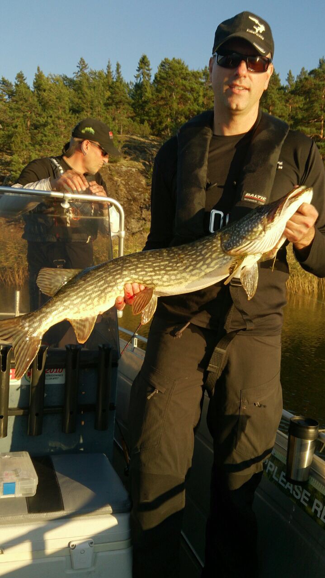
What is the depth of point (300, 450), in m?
2.254
